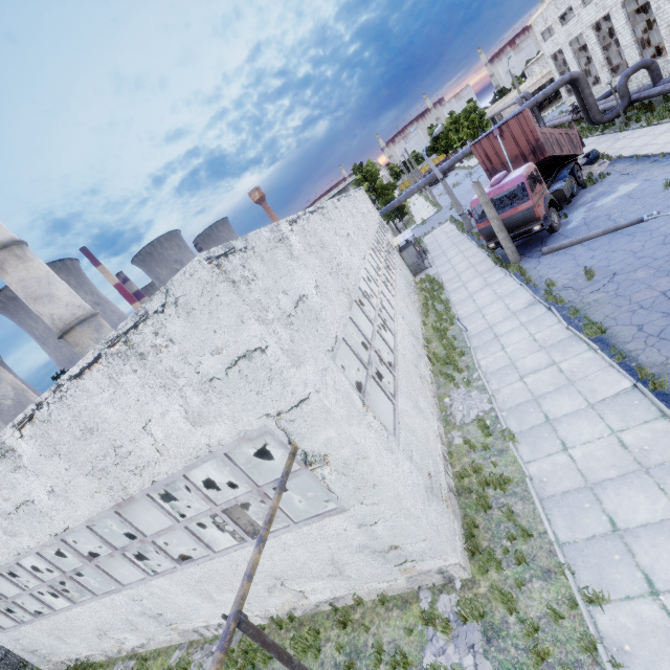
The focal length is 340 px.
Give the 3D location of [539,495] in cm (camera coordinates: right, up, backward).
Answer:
(447, -351, -732)

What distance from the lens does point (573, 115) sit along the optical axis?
3238 centimetres

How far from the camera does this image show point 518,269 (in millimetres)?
16203

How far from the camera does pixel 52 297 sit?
22.2 m

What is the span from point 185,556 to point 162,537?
5.58 m

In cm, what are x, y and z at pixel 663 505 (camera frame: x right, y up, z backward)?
(577, -299, -589)

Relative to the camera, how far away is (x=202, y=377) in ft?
18.7

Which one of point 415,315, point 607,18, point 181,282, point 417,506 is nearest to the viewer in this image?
point 181,282

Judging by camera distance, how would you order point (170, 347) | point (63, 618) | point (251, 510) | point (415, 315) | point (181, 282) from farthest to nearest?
point (415, 315) → point (63, 618) → point (251, 510) → point (170, 347) → point (181, 282)

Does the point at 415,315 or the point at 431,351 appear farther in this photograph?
the point at 415,315

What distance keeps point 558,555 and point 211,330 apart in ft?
24.1

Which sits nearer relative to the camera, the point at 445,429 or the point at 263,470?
the point at 445,429

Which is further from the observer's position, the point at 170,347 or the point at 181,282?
the point at 170,347

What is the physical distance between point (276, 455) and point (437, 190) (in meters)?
63.0

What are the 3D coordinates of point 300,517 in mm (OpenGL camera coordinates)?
(-783, -4203, -7707)

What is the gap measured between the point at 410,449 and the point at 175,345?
5406 mm

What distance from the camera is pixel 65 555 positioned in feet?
51.8

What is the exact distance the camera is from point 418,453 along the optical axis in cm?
786

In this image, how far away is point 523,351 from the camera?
1142cm

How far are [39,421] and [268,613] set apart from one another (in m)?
7.32

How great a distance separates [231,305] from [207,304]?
0.39 meters

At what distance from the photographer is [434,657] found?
612 cm

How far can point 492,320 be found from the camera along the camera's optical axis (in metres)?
14.2
